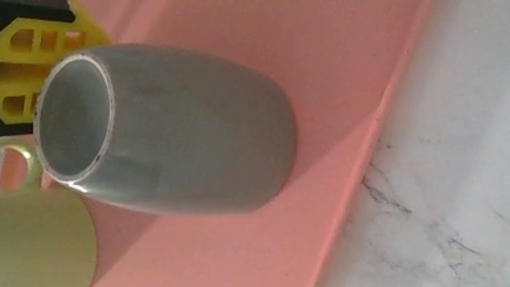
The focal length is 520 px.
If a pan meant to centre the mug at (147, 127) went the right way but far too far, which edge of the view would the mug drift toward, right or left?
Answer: Right.
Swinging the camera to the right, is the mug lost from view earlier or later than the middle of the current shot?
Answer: Earlier.
